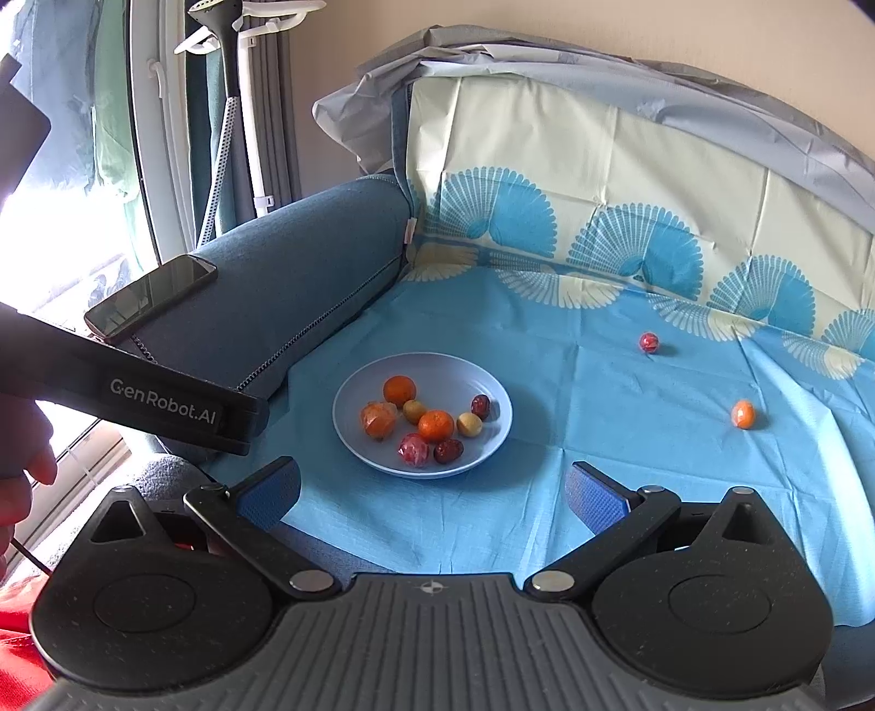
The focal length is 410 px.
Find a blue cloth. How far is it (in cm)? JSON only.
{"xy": [648, 418], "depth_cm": 46.4}
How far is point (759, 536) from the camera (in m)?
0.062
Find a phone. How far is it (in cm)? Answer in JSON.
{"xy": [138, 302], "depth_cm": 35.0}
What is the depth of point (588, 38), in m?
0.614
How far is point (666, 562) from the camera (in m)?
0.057
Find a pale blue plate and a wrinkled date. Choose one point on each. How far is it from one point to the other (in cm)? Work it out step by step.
Pale blue plate: at (448, 381), depth: about 50.6 cm
Wrinkled date: at (448, 450), depth: about 40.6 cm
Gap in the image plane: about 6.6 cm
Depth gap = 50.6 - 40.6 = 10.0 cm
Total distance = sqrt(gap in the image plane^2 + depth gap^2) = sqrt(6.6^2 + 10.0^2) = 12.0 cm
